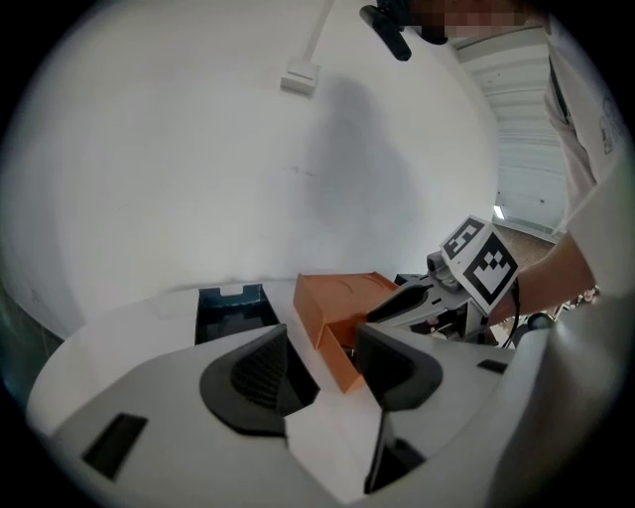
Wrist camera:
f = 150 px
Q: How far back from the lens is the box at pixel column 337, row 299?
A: 28.2 cm
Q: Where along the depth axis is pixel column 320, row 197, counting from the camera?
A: 40.7 cm
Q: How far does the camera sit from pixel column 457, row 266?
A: 11.1 cm
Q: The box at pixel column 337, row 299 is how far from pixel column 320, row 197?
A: 27.7 cm
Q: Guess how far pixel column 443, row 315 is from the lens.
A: 12.7 cm
